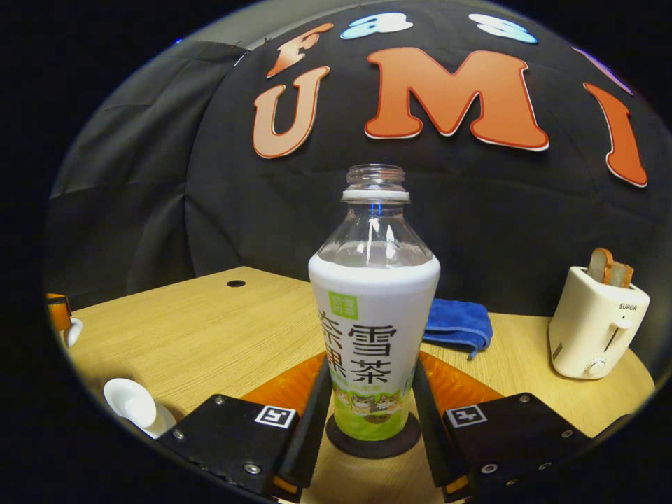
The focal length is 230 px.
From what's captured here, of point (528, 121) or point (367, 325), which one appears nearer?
point (367, 325)

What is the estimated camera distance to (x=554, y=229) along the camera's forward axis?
257mm

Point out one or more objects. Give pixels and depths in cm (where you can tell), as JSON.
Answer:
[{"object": "water bottle", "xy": [374, 336]}, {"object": "folded blue towel", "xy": [458, 323], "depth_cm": 30.2}, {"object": "dark round coaster", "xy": [374, 448]}, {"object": "cream toaster", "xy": [594, 325]}]

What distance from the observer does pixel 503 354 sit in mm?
253

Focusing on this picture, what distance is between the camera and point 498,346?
0.278m

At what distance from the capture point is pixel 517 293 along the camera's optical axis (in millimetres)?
339

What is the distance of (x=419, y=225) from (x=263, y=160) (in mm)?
474

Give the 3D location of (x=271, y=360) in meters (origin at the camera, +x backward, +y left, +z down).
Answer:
(-0.292, 0.103, 0.181)

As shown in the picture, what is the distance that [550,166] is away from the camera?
22.7 centimetres

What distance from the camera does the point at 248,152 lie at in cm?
60.3

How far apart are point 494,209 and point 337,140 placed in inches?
14.39

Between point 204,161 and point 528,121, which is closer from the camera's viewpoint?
point 528,121

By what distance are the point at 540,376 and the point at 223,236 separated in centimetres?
94.7

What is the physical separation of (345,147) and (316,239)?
252mm

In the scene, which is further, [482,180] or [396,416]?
[482,180]

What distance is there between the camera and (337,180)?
1.542 feet

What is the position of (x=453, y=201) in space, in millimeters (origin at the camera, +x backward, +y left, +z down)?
(-358, -208, -107)

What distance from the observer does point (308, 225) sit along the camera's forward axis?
544 millimetres
